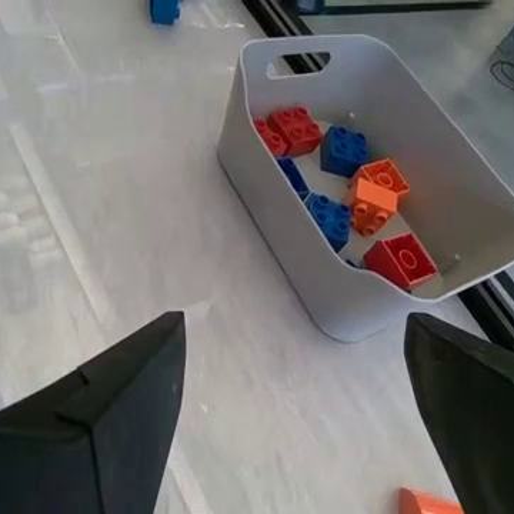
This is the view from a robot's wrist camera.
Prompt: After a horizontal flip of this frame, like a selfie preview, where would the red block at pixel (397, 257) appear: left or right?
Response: left

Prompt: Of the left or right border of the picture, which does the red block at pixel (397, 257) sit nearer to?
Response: right

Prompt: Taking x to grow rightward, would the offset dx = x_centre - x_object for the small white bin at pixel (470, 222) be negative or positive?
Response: negative

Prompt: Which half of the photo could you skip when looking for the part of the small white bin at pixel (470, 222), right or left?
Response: left

